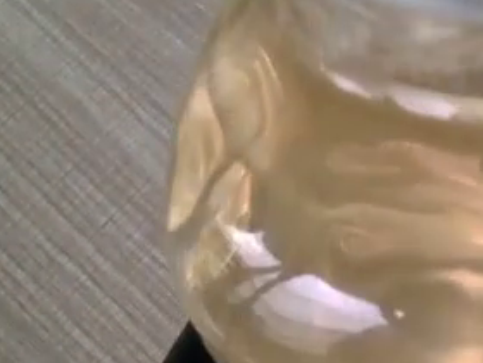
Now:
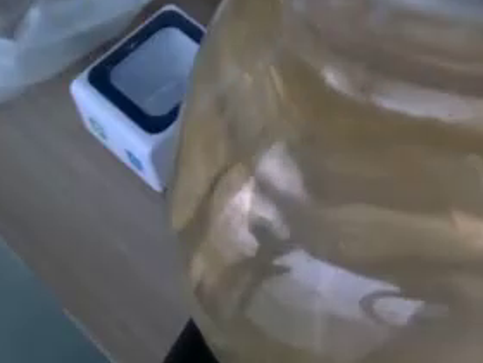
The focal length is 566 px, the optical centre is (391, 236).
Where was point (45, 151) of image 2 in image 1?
out of view
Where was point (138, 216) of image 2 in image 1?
out of view
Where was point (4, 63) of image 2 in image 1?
out of view
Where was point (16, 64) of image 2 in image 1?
out of view
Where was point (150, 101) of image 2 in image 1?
out of view
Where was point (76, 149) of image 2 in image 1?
out of view
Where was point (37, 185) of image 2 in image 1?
out of view
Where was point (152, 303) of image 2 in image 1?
out of view
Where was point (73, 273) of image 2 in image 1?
out of view
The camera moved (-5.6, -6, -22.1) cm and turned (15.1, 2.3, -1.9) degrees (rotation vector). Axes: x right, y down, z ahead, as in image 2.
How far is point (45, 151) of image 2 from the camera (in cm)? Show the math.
Same point in image 1: out of view, so can't triangulate
Depth by eye ≈ 47.0 cm
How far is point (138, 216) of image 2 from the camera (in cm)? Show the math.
Same point in image 1: out of view, so can't triangulate
Depth by eye ≈ 44.7 cm
